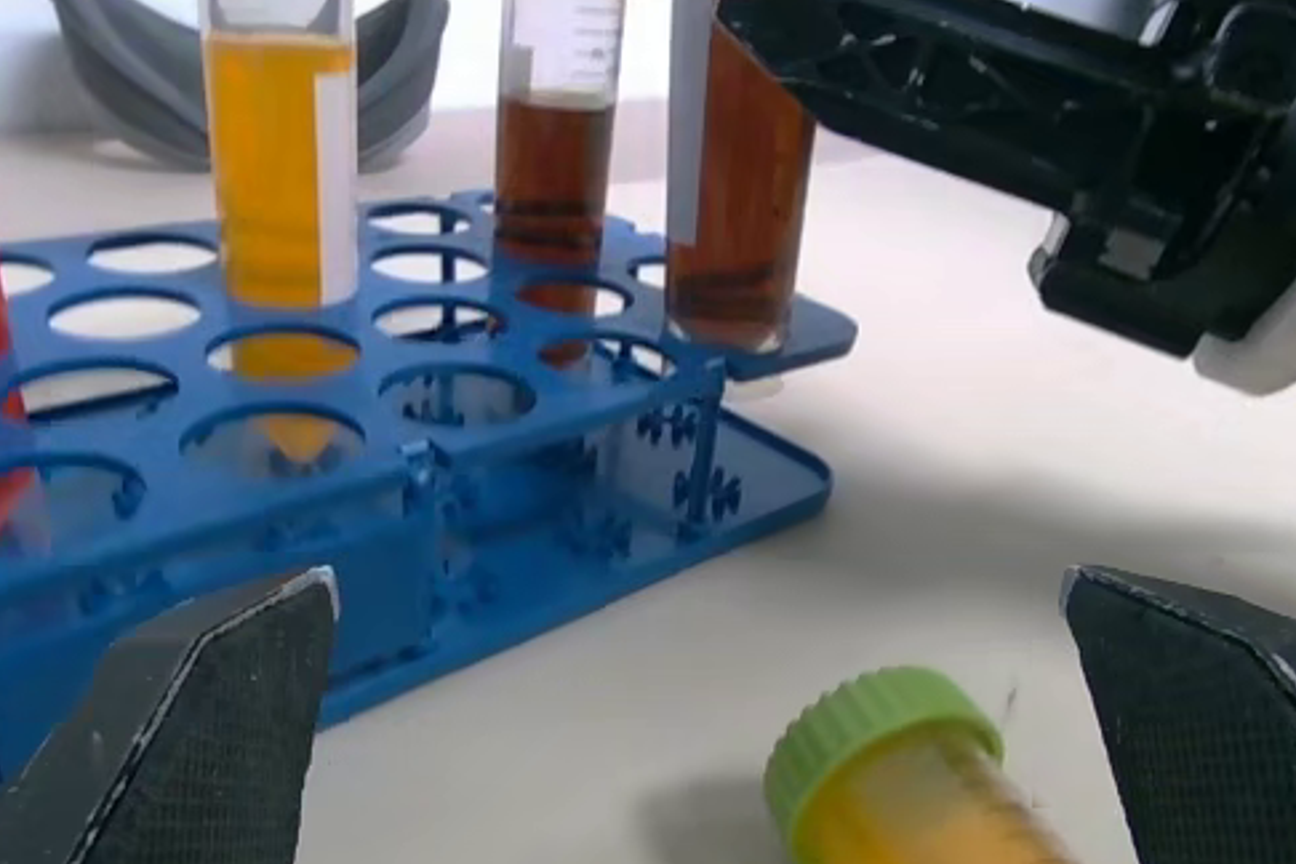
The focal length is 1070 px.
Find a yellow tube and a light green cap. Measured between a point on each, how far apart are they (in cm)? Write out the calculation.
Yellow tube: pixel (916, 817), depth ≈ 14.5 cm
Light green cap: pixel (876, 710), depth ≈ 15.3 cm
Gap across the image ≈ 1.4 cm
Depth gap = 15.3 - 14.5 = 0.8 cm
Distance = √(gap across the image² + depth gap²) = √(1.4² + 0.8²) = 1.6 cm
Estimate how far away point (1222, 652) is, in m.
0.08
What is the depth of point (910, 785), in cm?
14.8
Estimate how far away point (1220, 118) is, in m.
0.16
